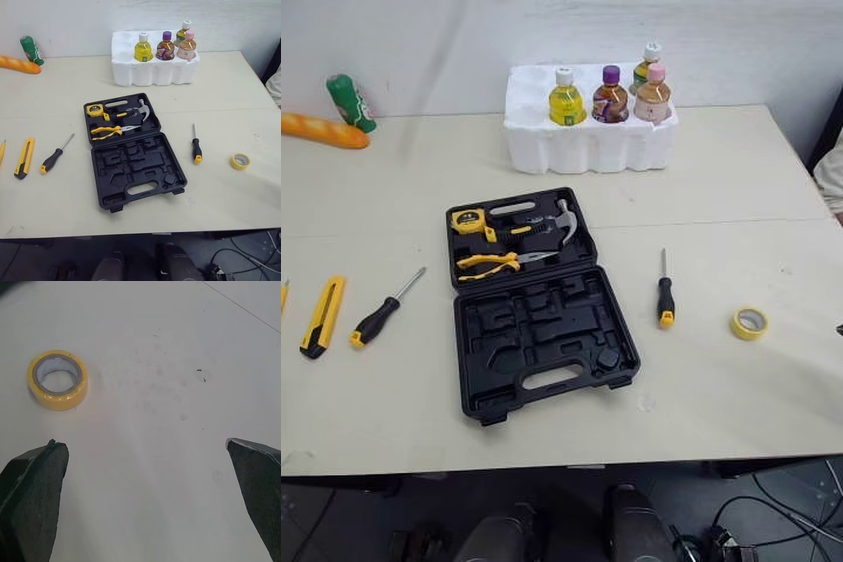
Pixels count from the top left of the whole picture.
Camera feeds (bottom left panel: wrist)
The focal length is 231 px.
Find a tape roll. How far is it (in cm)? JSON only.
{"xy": [58, 379], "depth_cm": 19.2}
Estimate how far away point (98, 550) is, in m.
0.15
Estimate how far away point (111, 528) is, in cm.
15.4
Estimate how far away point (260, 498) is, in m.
0.07
